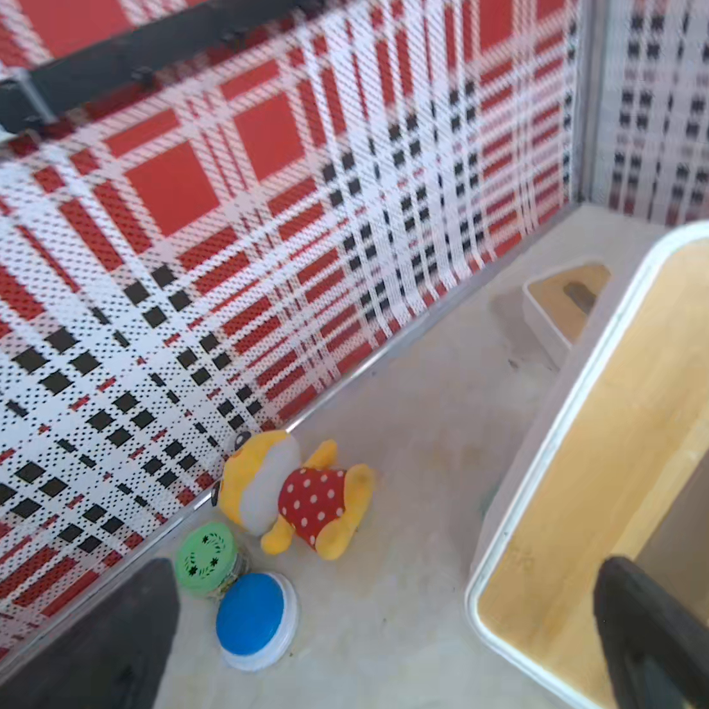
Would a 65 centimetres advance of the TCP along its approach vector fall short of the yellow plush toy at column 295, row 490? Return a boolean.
false

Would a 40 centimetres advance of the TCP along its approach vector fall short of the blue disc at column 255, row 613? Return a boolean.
false

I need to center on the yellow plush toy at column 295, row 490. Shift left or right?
left

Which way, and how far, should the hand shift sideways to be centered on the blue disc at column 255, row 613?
5.3 inches left

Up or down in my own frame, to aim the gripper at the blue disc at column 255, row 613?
down

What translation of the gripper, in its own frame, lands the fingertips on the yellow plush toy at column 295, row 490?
4.0 inches left; 11.1 inches down; 12.1 inches forward

